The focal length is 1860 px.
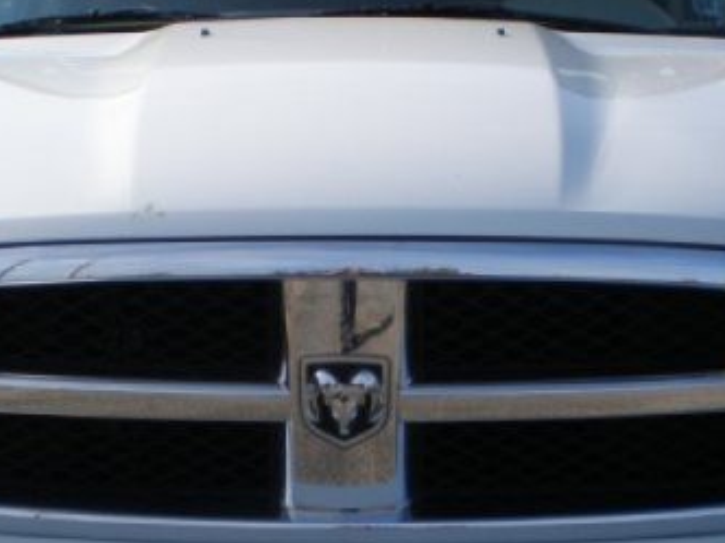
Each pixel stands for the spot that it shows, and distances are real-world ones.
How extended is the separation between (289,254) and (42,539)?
54 centimetres

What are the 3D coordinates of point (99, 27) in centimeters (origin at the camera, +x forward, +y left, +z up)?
(397, 56, 52)

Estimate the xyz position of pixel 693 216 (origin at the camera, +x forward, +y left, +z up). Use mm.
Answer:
(2700, -477, 78)

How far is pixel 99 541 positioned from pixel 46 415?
0.66 ft

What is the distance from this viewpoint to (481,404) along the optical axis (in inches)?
104

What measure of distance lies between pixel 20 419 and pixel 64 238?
294 millimetres

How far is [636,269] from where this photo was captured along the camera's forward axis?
8.62 feet

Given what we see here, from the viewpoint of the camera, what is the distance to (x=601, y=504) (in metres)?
2.69

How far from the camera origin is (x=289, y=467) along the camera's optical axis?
264 cm

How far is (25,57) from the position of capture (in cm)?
367

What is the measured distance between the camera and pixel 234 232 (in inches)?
103

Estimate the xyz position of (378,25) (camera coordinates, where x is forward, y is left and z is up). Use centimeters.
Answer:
(383, -3, 50)

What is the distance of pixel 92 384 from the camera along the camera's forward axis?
266 cm

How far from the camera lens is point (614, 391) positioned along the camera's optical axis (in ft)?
8.72

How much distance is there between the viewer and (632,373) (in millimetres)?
2700

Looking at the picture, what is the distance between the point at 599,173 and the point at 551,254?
23 cm
